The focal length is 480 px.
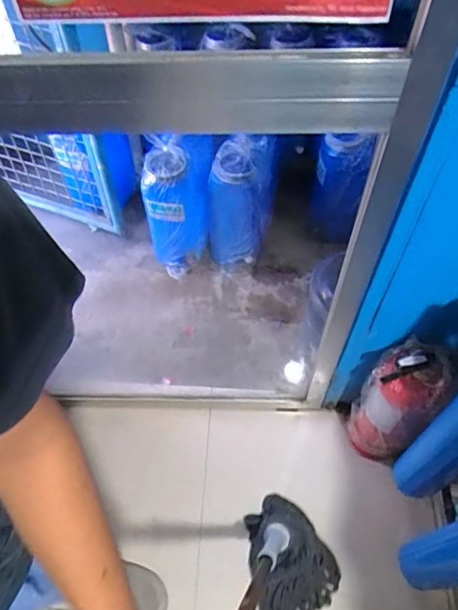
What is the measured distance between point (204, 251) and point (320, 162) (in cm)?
46.9

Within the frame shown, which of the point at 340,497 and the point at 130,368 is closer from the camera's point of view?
the point at 340,497

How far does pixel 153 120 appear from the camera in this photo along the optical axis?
23.37 inches

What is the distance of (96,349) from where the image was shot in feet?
4.854

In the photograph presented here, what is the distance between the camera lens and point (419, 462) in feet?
3.169

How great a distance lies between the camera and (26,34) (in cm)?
116.7

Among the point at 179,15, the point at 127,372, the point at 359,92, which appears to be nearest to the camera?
the point at 179,15

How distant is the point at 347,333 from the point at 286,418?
33.7 centimetres

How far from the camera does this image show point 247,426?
1.338m

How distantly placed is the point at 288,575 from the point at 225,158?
1.054 metres

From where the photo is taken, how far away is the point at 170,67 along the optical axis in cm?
55.2

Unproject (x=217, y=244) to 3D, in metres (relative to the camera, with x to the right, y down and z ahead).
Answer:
(-0.038, -0.200, 1.597)

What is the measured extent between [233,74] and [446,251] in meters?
0.506

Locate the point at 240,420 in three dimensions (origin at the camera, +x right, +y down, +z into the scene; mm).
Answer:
(31, 326, 1337)

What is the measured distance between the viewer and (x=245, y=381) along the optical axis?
4.580ft

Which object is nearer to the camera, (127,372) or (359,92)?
(359,92)

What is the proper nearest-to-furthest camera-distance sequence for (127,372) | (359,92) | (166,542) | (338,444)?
1. (359,92)
2. (166,542)
3. (338,444)
4. (127,372)

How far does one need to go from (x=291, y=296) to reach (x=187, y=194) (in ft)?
1.559

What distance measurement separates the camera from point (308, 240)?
1603 millimetres

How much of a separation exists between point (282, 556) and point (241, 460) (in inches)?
11.35

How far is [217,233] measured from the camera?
1.572 meters

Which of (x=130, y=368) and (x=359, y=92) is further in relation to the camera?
(x=130, y=368)

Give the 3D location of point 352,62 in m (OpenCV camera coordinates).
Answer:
(0.137, -0.268, 0.546)
